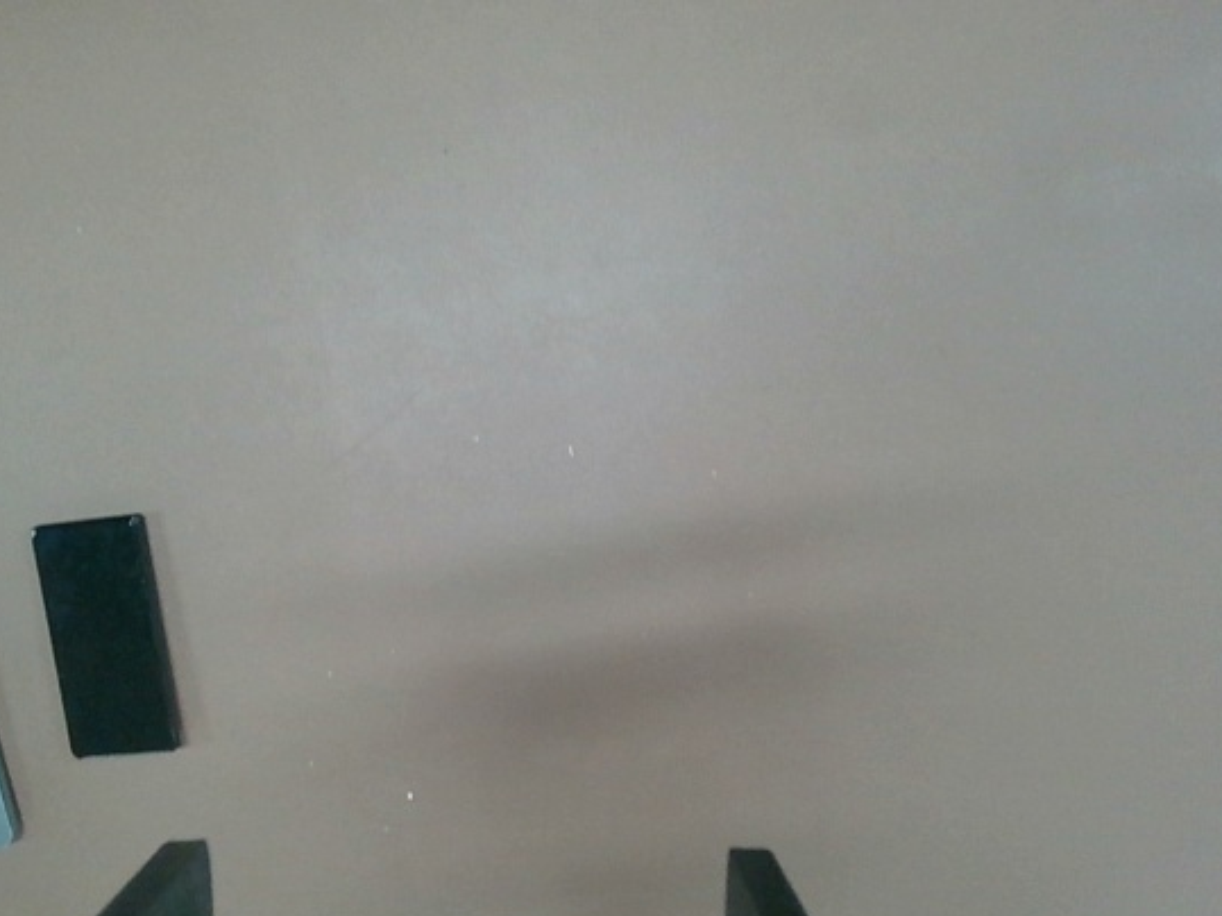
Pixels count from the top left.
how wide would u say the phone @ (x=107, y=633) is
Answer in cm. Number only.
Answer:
7.7
